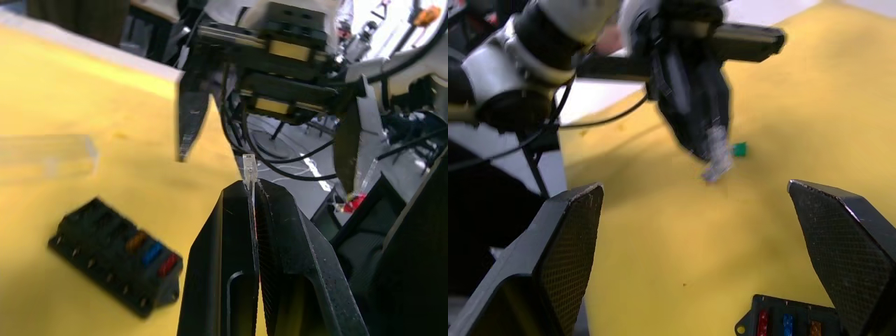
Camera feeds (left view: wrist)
The estimate for the length of the fuse box seen at column 116, row 255 is 3.9 in.
The fuse box seen at column 116, row 255 lies at roughly 7.2 in from the camera.
